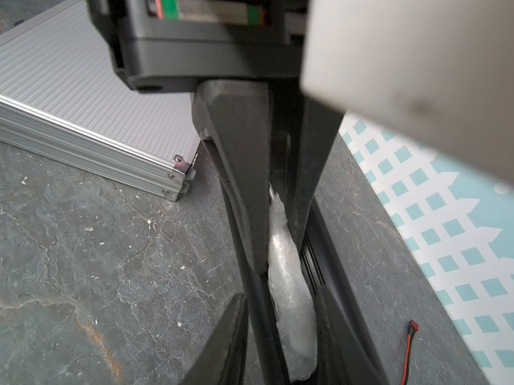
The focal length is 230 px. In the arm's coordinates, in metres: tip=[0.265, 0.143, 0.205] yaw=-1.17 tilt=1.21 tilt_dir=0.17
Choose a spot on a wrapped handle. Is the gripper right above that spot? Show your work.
Wrapped handle: at (291, 301)
Spot straight below the gripper: (279, 311)
Error right in the image ≈ 0.002 m
Error up in the image ≈ 0.002 m
Image right, in the arm's axes = (cos(yaw), sin(yaw)) = (cos(-1.17), sin(-1.17)) = (0.390, -0.921)
Image up, in the arm's axes = (-sin(yaw), cos(yaw)) = (0.921, 0.390)
Move = error right · image right + error up · image up = 0.002 · (0.390, -0.921) + 0.002 · (0.921, 0.390) = (0.003, -0.001) m
Goal = tip + move = (0.265, 0.143) + (0.003, -0.001) = (0.268, 0.142) m
Length of the move = √(0.003² + (-0.001)²) = 0.003 m
Lined up (within 0.02 m)? 0.003 < 0.02, so yes
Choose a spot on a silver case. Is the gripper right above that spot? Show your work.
Silver case: at (79, 89)
Spot straight below the gripper: (279, 311)
Error right in the image ≈ -0.167 m
Error up in the image ≈ 0.197 m
Image right, in the arm's axes = (cos(yaw), sin(yaw)) = (cos(-1.17), sin(-1.17)) = (0.390, -0.921)
Image up, in the arm's axes = (-sin(yaw), cos(yaw)) = (0.921, 0.390)
Move = error right · image right + error up · image up = -0.167 · (0.390, -0.921) + 0.197 · (0.921, 0.390) = (0.116, 0.231) m
Goal = tip + move = (0.265, 0.143) + (0.116, 0.231) = (0.381, 0.374) m
Length of the move = √(0.116² + 0.231²) = 0.258 m
Lined up (within 0.02 m)? 0.258 ≥ 0.02, so no
